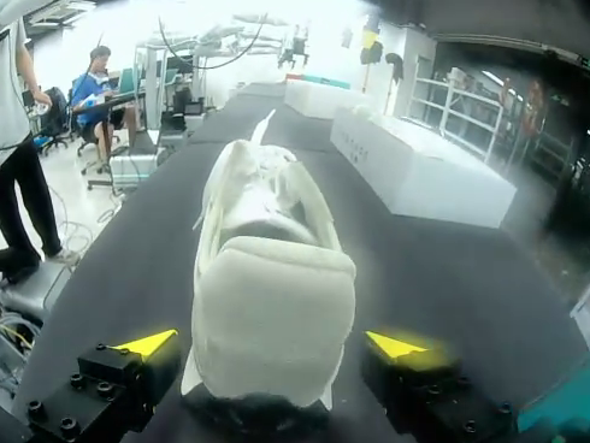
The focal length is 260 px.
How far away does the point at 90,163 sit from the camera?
2.178 meters

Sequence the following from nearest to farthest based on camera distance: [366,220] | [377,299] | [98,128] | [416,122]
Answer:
[377,299] < [366,220] < [98,128] < [416,122]

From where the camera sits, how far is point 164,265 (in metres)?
0.205

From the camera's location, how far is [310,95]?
926mm

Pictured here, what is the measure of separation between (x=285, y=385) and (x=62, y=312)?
0.644 ft

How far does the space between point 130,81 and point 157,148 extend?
28.71 inches

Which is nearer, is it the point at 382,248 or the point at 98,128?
the point at 382,248

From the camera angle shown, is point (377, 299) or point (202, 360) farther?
point (377, 299)

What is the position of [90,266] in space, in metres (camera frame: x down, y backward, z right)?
(0.039, -0.183, -0.194)

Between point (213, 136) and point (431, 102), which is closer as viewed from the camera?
point (213, 136)

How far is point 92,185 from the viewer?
5.713ft

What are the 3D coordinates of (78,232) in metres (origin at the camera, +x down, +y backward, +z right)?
(0.042, -1.235, -1.421)

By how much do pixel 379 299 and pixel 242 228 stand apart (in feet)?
0.490

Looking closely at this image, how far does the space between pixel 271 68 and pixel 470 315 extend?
13.724ft

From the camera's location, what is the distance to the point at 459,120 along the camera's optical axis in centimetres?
317.9

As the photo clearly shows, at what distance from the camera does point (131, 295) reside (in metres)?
0.169

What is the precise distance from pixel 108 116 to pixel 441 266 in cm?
251.4

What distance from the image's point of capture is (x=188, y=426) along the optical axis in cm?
10.0

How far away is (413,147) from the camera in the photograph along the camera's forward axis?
0.311 metres

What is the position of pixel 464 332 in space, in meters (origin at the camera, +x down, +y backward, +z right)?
(0.100, -0.186, 0.164)

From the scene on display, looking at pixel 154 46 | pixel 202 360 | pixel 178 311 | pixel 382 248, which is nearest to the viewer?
pixel 202 360

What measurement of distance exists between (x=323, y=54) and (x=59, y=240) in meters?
3.997

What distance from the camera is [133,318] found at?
0.501 feet
